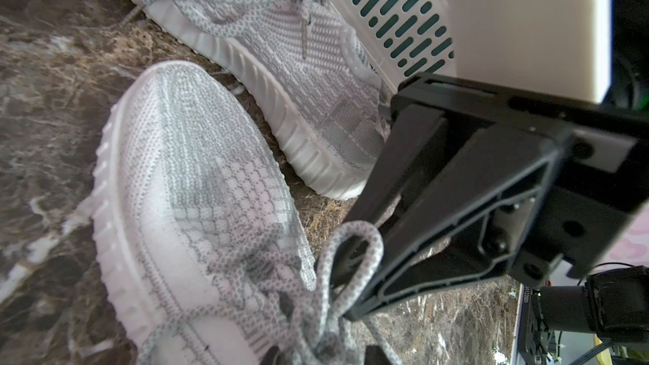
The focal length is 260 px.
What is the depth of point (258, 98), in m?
0.174
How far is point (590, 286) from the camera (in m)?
0.365
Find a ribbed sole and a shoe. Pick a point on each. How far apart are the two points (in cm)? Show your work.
Ribbed sole: at (327, 176), depth ≈ 17.5 cm
Shoe: at (208, 192), depth ≈ 12.5 cm
Difference across the image ≈ 6.0 cm
Depth difference = 17.5 - 12.5 = 5.0 cm
Distance = sqrt(difference across the image^2 + depth difference^2) = sqrt(6.0^2 + 5.0^2) = 7.8 cm
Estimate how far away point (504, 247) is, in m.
0.104
